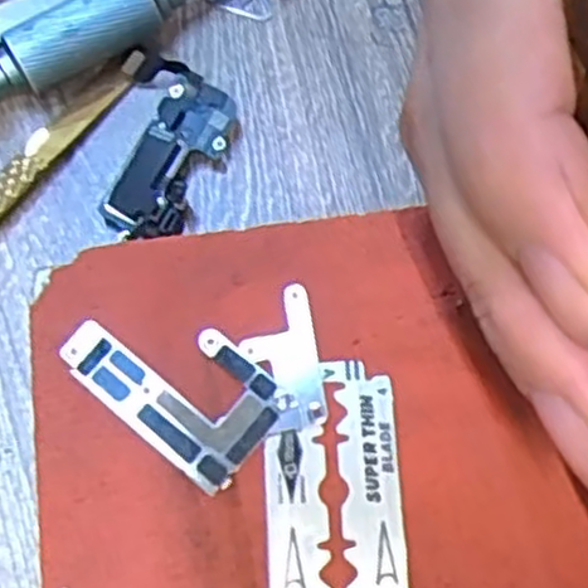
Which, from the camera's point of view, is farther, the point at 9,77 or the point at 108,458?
the point at 9,77

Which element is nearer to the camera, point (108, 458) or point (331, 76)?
point (108, 458)

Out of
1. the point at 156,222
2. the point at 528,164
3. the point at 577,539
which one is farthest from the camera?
the point at 156,222

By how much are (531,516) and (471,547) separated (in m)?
0.011

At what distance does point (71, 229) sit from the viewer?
21.2 centimetres

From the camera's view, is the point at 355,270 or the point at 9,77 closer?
the point at 355,270

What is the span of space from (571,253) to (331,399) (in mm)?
59

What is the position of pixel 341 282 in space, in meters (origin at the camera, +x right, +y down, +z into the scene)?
(0.008, -0.002, 0.164)

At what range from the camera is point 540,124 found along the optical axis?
0.359 ft

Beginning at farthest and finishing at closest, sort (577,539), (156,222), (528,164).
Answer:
(156,222)
(577,539)
(528,164)

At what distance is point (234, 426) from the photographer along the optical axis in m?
0.157

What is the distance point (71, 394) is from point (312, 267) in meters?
0.046

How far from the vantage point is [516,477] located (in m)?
0.154

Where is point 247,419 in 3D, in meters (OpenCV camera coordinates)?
(-0.008, 0.021, 0.157)

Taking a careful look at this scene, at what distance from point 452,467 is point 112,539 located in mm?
56

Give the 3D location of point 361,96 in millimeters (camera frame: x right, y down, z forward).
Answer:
(16, -48, 221)

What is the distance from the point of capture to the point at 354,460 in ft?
0.509

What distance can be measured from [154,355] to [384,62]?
103 millimetres

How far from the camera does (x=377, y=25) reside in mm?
226

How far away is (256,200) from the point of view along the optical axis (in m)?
0.213

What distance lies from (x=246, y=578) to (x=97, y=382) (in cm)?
4.1

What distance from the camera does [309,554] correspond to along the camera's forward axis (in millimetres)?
151

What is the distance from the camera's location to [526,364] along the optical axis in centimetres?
12.4
